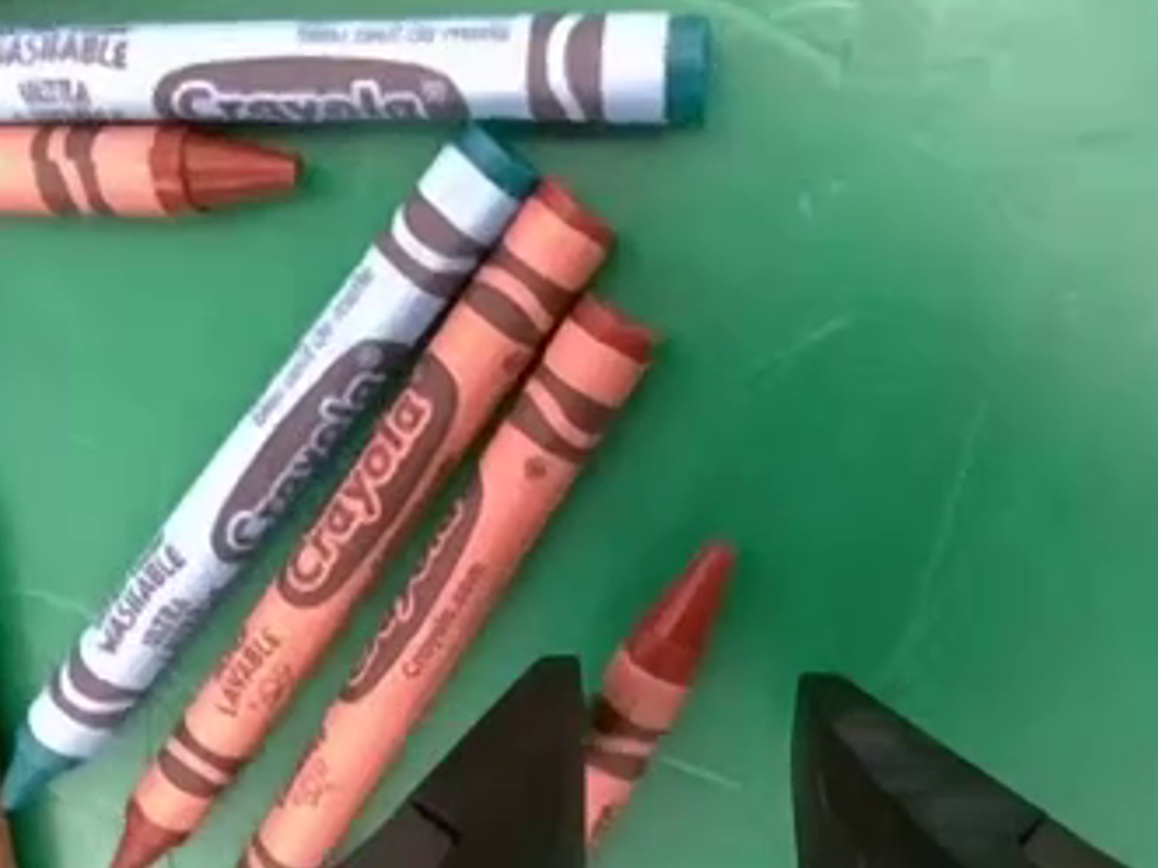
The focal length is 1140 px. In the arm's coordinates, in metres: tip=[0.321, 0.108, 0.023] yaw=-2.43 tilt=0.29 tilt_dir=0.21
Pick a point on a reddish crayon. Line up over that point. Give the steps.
Reddish crayon: at (645, 673)
Going straight down, the gripper lands at: (701, 711)
Gap right in the image ≈ -0.005 m
Gap up in the image ≈ 0.004 m
Image right, in the arm's axes = (cos(yaw), sin(yaw)) = (cos(-2.43), sin(-2.43)) = (-0.757, -0.653)
Image up, in the arm's axes = (-sin(yaw), cos(yaw)) = (0.653, -0.757)
Move = gap right · image right + gap up · image up = -0.005 · (-0.757, -0.653) + 0.004 · (0.653, -0.757) = (0.006, 0.000) m
New position = tip + move = (0.321, 0.108) + (0.006, 0.000) = (0.327, 0.108) m
Distance to move = √(0.006² + 0.000²) = 0.006 m
Lined up to begin with (within 0.02 m)? 0.006 < 0.02, so yes
